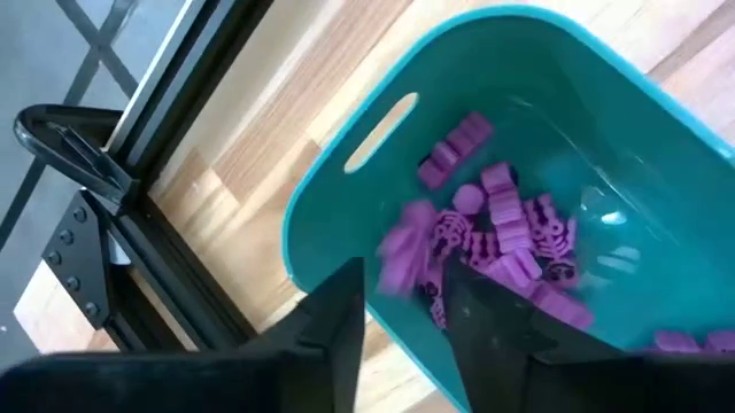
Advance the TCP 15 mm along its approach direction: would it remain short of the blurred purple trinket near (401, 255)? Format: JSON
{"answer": true}
